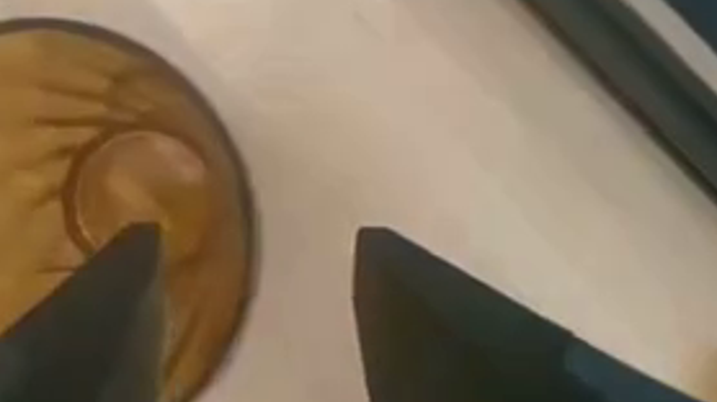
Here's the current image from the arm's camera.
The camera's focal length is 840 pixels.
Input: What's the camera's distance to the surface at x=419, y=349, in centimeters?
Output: 8.9cm.
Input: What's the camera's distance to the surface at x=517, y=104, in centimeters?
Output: 33.0cm.
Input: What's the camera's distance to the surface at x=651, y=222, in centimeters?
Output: 33.8cm.
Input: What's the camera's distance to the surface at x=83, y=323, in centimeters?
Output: 7.5cm.
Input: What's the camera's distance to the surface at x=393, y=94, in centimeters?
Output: 32.5cm.
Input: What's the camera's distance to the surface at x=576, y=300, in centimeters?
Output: 33.6cm.
